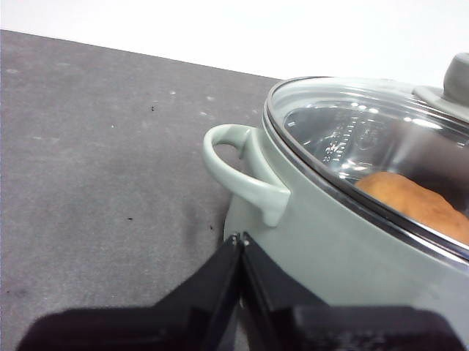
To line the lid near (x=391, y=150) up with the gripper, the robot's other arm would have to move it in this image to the left.
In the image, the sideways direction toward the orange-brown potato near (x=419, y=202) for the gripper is right.
